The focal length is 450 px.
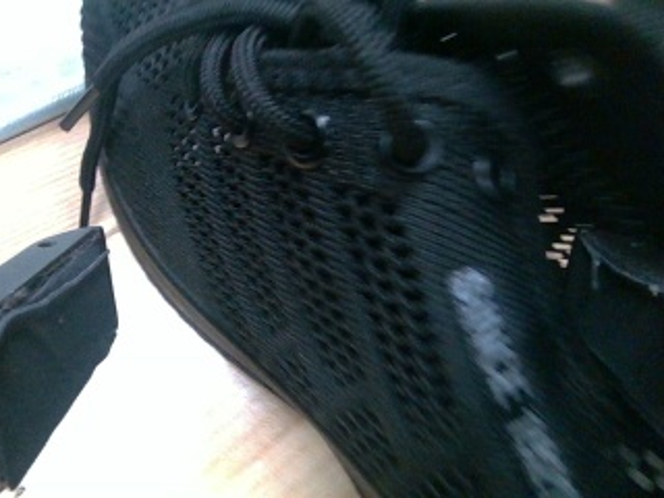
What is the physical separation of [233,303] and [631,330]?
0.295 ft

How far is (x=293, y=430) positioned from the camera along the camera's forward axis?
5.45 inches

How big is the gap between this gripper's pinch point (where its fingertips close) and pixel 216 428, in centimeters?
7.0

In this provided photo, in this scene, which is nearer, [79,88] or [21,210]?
[21,210]

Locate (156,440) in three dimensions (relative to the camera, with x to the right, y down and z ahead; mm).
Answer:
(-53, 58, 133)

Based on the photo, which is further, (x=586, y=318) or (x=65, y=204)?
(x=65, y=204)

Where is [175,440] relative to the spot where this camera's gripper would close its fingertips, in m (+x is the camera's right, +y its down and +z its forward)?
(-0.051, 0.056, 0.021)

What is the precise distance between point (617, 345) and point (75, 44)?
22.1cm

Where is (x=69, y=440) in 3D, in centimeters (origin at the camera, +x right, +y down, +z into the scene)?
(-7.9, 5.8, 13.0)

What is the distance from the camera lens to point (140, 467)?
12.9 centimetres

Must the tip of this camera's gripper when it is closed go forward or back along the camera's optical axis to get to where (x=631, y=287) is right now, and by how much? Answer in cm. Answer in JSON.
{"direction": "back", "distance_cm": 4.1}

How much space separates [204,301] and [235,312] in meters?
0.014

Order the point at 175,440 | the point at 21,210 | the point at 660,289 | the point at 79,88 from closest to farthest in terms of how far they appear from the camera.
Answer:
the point at 660,289
the point at 175,440
the point at 21,210
the point at 79,88

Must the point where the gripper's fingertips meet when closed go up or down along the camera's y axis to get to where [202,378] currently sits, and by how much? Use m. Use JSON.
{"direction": "down", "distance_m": 0.039}

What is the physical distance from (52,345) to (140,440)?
0.258 ft

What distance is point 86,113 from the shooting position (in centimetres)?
17.6

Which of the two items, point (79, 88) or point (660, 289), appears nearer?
point (660, 289)

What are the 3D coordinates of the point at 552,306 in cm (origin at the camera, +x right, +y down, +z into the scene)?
(4.1, 1.1, 8.6)

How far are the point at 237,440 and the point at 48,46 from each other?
182 millimetres

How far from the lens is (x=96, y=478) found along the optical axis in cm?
12.7

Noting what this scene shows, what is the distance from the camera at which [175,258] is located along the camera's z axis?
0.446 ft

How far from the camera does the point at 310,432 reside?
13.9cm

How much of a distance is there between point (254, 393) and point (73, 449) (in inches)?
2.18

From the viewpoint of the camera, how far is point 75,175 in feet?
0.544

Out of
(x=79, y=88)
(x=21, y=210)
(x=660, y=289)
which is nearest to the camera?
(x=660, y=289)

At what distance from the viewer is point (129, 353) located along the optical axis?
5.58 inches

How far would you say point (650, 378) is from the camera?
7.0cm
